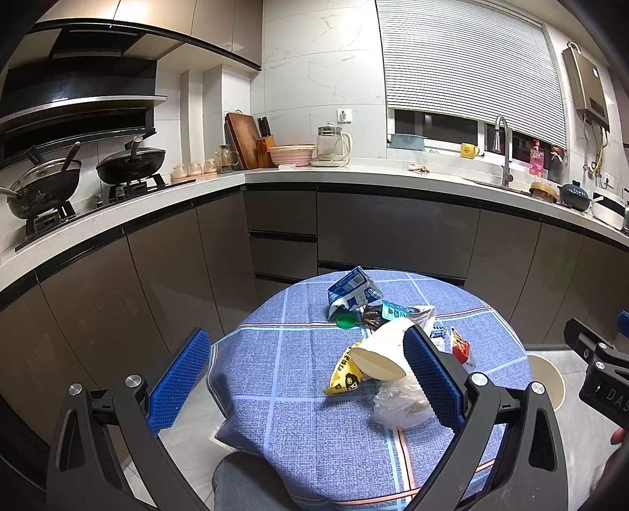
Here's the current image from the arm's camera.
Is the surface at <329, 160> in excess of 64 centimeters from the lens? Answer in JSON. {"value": true}
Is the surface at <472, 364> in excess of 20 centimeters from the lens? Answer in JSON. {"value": true}
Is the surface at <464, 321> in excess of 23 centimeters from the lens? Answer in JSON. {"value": true}
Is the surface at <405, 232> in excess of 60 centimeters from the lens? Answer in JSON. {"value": true}
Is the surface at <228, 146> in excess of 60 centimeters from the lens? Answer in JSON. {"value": true}
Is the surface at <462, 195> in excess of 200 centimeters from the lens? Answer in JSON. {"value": false}
